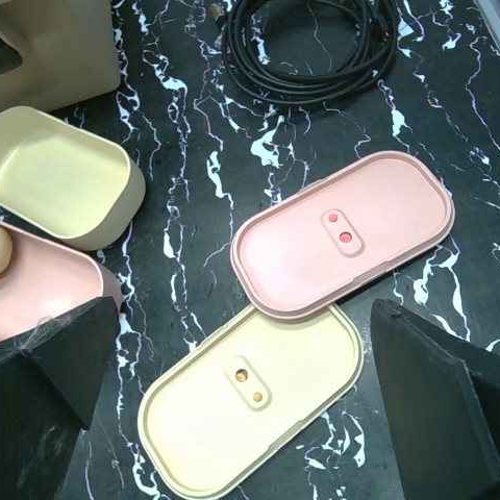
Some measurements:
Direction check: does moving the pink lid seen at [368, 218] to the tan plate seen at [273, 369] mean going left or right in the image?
left

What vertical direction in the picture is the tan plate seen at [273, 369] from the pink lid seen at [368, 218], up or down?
down

